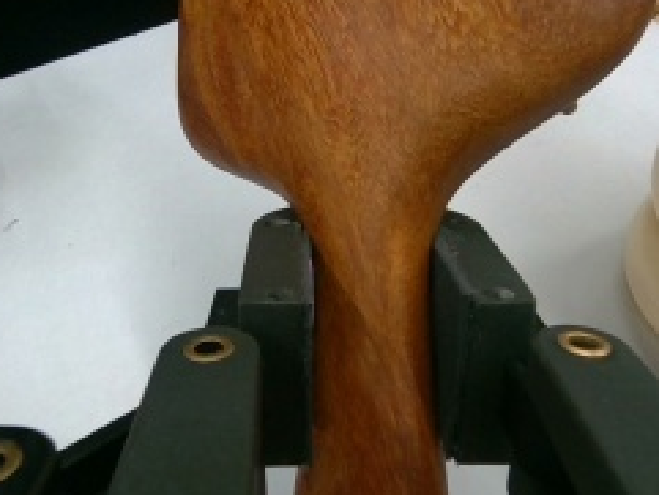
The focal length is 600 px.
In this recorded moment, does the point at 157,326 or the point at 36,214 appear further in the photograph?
the point at 36,214

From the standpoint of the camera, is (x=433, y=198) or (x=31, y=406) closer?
(x=433, y=198)

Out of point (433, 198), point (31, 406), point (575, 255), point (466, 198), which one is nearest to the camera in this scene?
point (433, 198)

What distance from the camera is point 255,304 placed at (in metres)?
0.07

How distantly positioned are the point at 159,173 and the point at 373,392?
240 mm

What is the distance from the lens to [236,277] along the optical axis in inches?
9.42

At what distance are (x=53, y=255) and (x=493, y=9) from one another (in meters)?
0.23

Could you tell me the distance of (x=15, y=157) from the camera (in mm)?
318

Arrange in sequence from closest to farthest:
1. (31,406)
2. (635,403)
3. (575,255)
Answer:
(635,403) → (31,406) → (575,255)

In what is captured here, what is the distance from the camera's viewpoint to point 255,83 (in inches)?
3.28

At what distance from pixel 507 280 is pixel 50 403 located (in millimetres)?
183

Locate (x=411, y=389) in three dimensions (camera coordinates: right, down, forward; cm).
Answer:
(1.1, 2.0, 8.1)

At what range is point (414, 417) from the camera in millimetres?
80

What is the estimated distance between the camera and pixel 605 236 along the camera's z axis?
23.8 cm

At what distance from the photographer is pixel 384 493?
0.07m

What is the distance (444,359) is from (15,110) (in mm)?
354

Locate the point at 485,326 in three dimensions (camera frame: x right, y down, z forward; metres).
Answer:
(0.019, 0.010, 0.073)

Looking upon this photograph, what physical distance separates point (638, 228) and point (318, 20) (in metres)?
0.17

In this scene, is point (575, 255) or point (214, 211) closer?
point (575, 255)

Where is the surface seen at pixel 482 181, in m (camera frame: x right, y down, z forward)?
(0.069, -0.029, 0.269)

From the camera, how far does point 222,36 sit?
86mm

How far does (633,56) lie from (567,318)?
200 millimetres

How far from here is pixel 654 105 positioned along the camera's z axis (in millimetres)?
300
